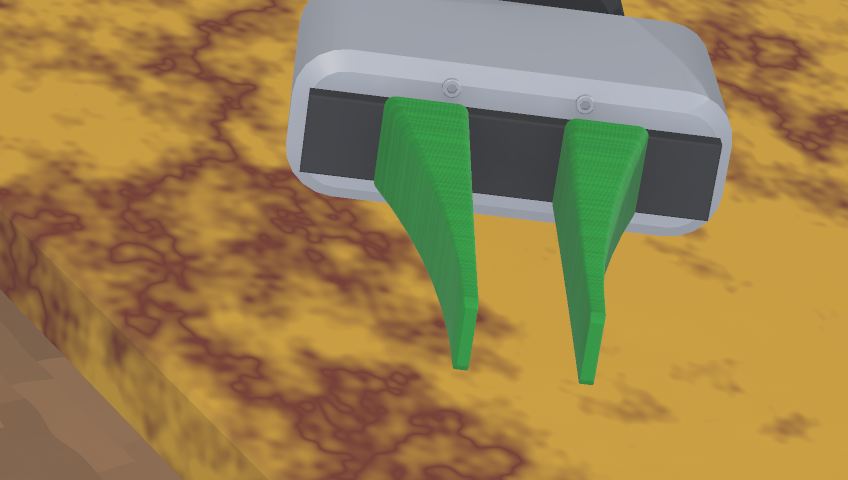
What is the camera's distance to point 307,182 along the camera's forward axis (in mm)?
703

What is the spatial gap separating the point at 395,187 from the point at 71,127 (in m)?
0.261

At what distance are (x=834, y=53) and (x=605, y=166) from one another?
0.446 metres

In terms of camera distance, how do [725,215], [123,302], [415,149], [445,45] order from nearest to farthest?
[415,149] → [445,45] → [123,302] → [725,215]

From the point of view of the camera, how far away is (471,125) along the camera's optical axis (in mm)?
688

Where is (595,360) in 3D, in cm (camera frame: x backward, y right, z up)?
(-59.4, 3.7, -2.6)

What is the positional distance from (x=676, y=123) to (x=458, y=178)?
0.075 metres

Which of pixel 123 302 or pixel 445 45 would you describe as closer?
pixel 445 45

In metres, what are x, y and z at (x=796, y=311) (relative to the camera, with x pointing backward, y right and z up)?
(-0.912, 0.124, -0.024)

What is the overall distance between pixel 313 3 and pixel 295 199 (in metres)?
0.176

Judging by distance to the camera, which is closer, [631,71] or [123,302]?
[631,71]

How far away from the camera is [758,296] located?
91.5cm

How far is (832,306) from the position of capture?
92.0cm

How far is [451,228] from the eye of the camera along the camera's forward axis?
2.041ft

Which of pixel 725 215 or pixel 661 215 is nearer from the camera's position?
pixel 661 215

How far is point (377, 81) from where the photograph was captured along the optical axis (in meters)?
0.690

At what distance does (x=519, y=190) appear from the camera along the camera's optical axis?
695 millimetres

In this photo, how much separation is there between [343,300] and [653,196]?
184mm

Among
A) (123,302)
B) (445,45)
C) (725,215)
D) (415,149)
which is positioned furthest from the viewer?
(725,215)

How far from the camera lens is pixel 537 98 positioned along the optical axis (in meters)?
0.692

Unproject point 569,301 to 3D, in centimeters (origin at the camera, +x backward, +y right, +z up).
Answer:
(-63.3, 3.4, -1.4)

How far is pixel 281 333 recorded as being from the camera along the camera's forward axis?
0.834m

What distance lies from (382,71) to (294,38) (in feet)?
1.033
